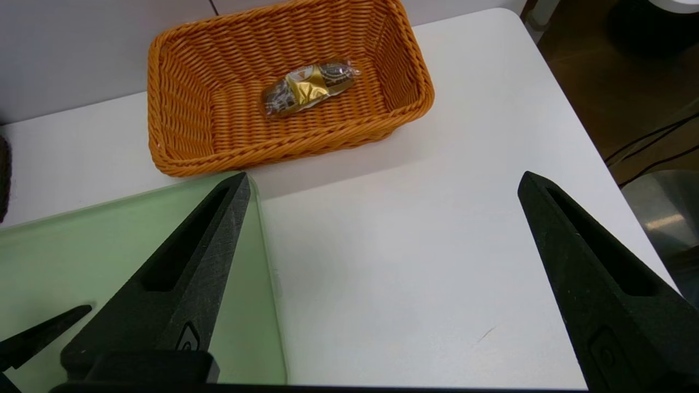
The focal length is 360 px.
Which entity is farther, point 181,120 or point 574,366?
point 181,120

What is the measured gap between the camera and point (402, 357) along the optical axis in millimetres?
353

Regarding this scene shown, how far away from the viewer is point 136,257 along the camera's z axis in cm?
40.5

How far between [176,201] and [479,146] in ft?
1.240

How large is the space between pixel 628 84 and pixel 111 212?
162.9 centimetres

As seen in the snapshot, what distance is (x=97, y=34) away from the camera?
0.406 meters

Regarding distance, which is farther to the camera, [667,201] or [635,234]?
[667,201]

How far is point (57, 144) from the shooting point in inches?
18.56

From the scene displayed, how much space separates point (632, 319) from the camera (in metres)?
0.066

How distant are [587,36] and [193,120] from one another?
1567 millimetres

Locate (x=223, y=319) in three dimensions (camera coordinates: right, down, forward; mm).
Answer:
(-137, 128, 375)

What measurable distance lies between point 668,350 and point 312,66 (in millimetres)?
428

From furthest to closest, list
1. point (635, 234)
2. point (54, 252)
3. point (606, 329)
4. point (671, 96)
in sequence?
point (671, 96), point (54, 252), point (635, 234), point (606, 329)

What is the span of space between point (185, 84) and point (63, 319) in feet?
0.947

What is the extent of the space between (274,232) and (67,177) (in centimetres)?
28.7

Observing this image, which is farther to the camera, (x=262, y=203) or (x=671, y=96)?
(x=671, y=96)

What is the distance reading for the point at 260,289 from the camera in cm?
38.4

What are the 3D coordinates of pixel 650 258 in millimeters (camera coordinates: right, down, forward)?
(319, 64, 375)

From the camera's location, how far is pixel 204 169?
0.353 metres

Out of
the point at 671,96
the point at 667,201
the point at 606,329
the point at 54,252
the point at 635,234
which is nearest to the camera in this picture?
the point at 606,329

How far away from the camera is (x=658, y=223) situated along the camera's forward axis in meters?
1.121

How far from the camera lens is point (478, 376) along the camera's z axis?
0.343 metres

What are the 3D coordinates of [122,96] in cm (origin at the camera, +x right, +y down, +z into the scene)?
(-32.4, -14.4, 49.5)
